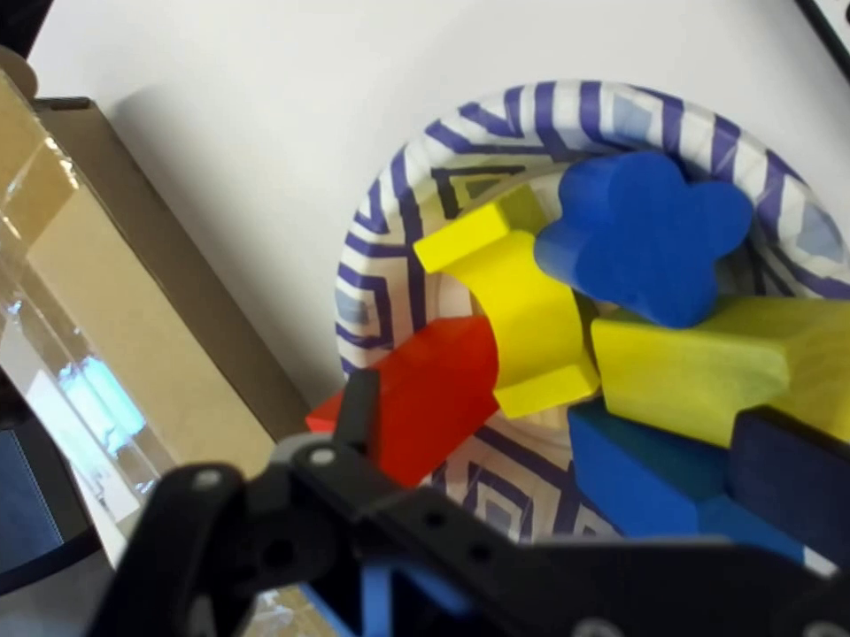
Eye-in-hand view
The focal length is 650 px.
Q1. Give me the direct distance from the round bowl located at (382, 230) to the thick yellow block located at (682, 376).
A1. 9.0 centimetres

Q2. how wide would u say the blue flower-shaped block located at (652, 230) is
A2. 4.1 centimetres

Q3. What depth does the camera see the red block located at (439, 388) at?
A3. 20.0 centimetres

